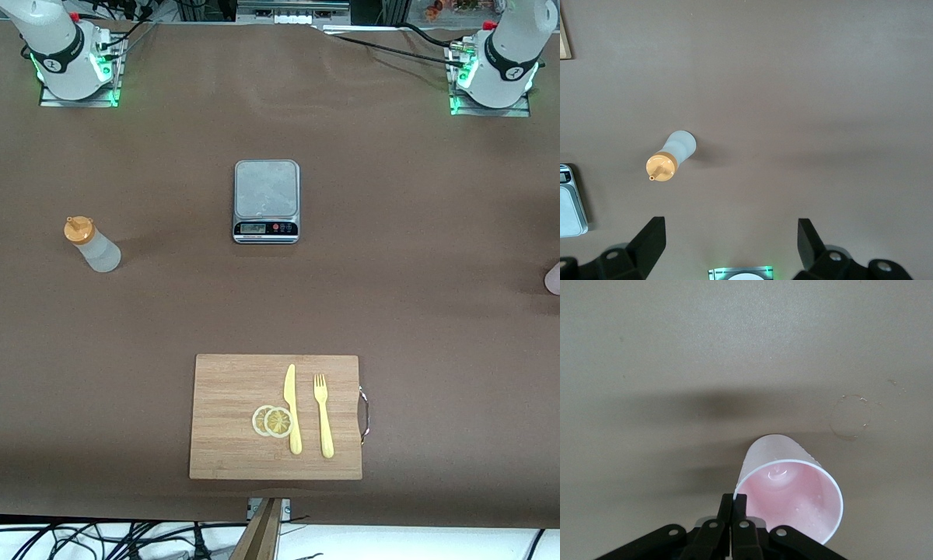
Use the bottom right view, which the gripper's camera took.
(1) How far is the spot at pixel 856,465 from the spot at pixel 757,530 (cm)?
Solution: About 15.7 centimeters apart.
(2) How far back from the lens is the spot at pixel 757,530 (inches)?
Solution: 4.7 inches.
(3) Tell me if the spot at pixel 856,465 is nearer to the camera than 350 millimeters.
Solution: Yes.
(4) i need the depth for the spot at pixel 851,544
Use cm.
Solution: Roughly 26.0 centimeters.
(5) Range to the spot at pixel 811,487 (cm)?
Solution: Depth: 19.8 centimeters.
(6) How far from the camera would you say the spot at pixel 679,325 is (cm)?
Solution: 19.2 centimeters, roughly.
